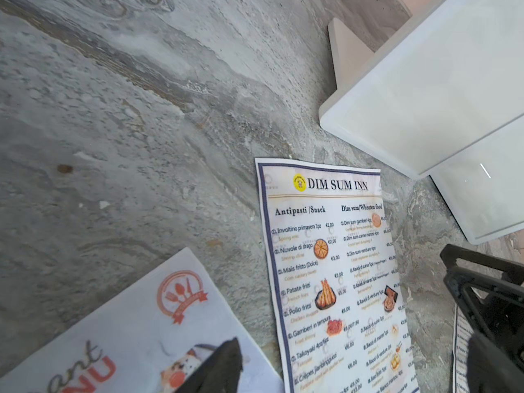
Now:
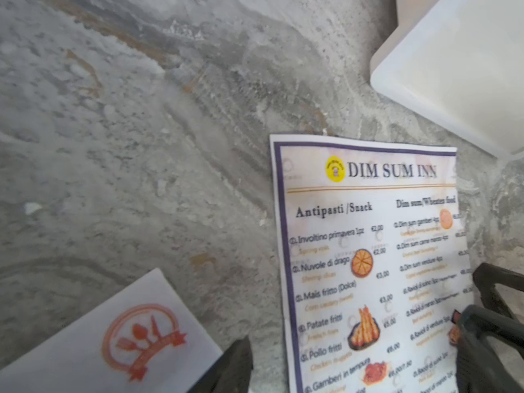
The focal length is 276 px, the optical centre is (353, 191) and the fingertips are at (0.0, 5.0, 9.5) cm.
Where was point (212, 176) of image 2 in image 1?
[218, 186]
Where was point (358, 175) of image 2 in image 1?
[315, 187]
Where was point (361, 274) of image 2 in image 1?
[321, 256]
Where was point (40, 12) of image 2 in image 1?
[105, 74]
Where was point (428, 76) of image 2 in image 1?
[361, 118]
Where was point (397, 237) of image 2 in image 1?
[343, 232]
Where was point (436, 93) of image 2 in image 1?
[366, 131]
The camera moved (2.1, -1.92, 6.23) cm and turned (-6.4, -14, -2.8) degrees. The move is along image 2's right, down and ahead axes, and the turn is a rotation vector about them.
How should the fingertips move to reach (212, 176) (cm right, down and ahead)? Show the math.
In image 1: (218, 186)
Lens distortion: small
With the camera's turn undone = (218, 186) rotated by (6.4, 14, 2.8) degrees = (294, 152)
Parallax in x = 294 − 212 = 82 px
Pixels from centre = 294 − 353 = -59 px
Depth = (focal length × move right − pixels from centre × move ahead) / parallax = (276 × 2.1 − (-59) × 6.23) / 82 = (579.6 − (-367.57)) / 82 = 947.17 / 82 = 11.6 cm
Right of the camera = (x − centre x) × depth / focal length = (212 − 353) × 11.6 / 276 = -5.9 cm
Down from the camera = (y − centre y) × depth / focal length = (176 − 191) × 11.6 / 276 = -0.6 cm
Offset = (right, down, depth) − fingertips = (-5.9, -0.6, 11.6) − (0.0, 5.0, 9.5) = (-5.9, -5.6, 2.1) cm
Between the fingers? no
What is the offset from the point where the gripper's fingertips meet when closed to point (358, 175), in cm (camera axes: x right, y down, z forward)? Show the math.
In image 1: (315, 187)
Lens distortion: small
With the camera's turn undone = (315, 187) rotated by (6.4, 14, 2.8) degrees = (384, 156)
Parallax in x = 384 − 358 = 26 px
Pixels from centre = 384 − 353 = 31 px
Depth = (focal length × move right − pixels from centre × move ahead) / parallax = (276 × 2.1 − 31 × 6.23) / 26 = (579.6 − 193.13) / 26 = 386.47 / 26 = 14.9 cm
Right of the camera = (x − centre x) × depth / focal length = (358 − 353) × 14.9 / 276 = 0.3 cm
Down from the camera = (y − centre y) × depth / focal length = (175 − 191) × 14.9 / 276 = -0.9 cm
Offset = (right, down, depth) − fingertips = (0.3, -0.9, 14.9) − (0.0, 5.0, 9.5) = (0.3, -5.9, 5.4) cm
Between the fingers? no
